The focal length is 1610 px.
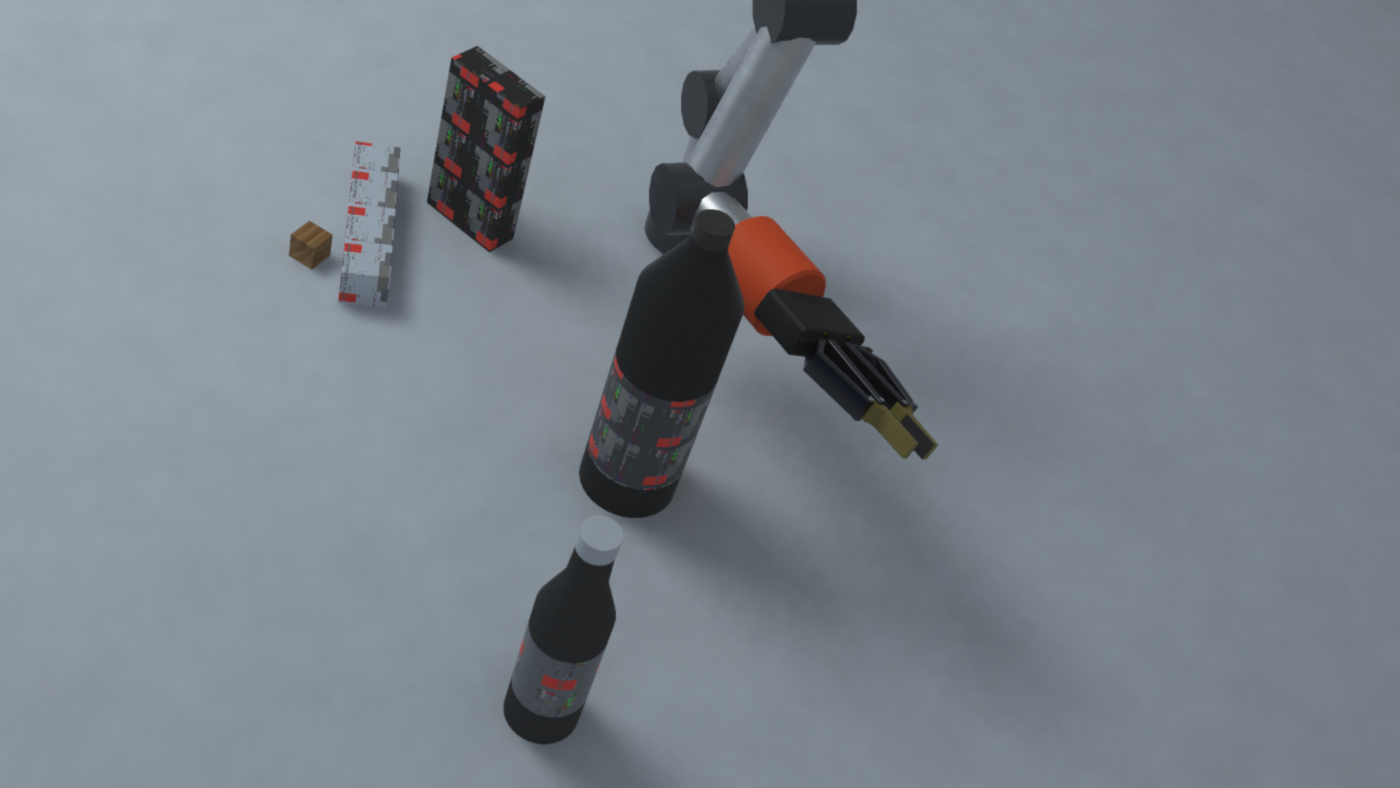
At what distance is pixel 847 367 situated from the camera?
130.4 cm

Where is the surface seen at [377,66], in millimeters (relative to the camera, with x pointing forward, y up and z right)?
(1737, 354, -348)

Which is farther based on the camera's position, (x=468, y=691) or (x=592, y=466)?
(x=592, y=466)

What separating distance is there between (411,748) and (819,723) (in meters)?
0.331

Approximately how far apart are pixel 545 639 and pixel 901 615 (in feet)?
1.283

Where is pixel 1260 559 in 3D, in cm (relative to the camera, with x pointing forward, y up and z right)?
(157.0, -16.1, 54.7)

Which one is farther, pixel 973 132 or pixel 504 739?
pixel 973 132

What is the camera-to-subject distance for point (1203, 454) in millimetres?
1652

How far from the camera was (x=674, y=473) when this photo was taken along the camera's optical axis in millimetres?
1381

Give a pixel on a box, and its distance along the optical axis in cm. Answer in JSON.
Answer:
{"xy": [370, 225], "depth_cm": 151.2}

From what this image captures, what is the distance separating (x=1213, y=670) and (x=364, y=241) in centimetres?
87.2

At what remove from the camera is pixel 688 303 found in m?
1.233

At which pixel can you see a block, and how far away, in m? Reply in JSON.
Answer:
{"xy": [310, 245], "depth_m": 1.493}

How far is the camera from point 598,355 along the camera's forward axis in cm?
153.0

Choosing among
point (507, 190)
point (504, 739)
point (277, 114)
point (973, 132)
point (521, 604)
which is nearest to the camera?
point (504, 739)

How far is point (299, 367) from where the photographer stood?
56.19 inches

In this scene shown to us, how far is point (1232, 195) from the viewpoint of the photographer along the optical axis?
1.987 meters

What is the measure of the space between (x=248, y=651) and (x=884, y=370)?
0.557m

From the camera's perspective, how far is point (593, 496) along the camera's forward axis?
4.609 ft
